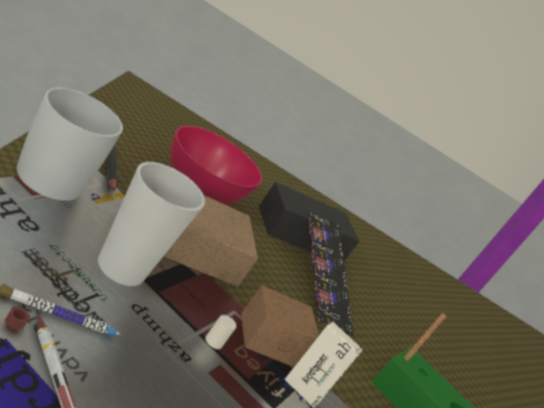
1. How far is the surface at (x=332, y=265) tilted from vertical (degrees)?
74°
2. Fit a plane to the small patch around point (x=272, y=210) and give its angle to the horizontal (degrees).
90°
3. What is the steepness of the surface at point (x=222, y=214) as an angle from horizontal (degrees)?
0°
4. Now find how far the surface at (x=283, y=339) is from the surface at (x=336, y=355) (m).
0.06 m
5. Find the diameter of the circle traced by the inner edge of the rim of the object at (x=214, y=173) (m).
0.13 m
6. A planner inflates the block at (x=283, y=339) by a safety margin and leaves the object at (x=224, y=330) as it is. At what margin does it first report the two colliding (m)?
0.03 m
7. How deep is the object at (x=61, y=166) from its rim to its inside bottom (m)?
0.09 m
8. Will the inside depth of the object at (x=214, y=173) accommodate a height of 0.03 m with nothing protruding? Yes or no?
yes
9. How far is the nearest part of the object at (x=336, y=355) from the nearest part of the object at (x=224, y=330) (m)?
0.07 m
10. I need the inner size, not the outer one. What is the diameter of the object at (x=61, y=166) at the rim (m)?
0.08 m
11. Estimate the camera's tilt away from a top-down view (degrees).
67°
